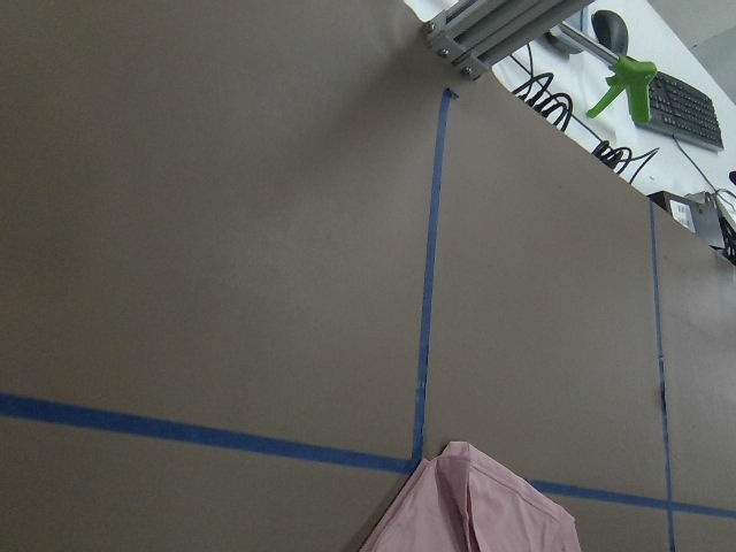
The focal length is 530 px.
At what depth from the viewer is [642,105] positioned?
0.896 metres

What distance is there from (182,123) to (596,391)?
1.542 ft

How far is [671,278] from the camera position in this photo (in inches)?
28.80

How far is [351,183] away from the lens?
40.9 centimetres

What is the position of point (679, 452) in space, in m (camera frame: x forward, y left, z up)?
(0.643, -0.375, -0.209)

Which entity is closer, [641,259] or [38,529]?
[38,529]

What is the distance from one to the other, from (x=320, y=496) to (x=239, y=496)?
5.4cm

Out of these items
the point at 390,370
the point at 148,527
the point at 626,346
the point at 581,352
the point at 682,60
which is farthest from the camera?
the point at 682,60

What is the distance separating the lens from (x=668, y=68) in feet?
3.781

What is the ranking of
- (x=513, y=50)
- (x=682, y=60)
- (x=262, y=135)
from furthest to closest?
(x=682, y=60), (x=513, y=50), (x=262, y=135)

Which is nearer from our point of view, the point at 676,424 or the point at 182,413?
the point at 182,413

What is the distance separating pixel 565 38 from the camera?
857 millimetres

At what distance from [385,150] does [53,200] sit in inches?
9.81

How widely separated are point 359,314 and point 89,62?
0.751ft

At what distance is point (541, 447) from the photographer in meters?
0.482

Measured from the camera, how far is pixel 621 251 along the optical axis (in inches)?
25.95

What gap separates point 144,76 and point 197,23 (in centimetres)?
6.0

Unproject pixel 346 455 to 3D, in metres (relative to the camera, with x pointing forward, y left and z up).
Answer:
(0.355, 0.015, -0.117)

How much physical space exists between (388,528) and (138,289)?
8.83 inches

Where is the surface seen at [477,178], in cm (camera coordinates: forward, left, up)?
(50.8, -10.4, 9.5)

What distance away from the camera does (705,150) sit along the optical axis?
1188 mm

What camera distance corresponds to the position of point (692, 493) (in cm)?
64.4
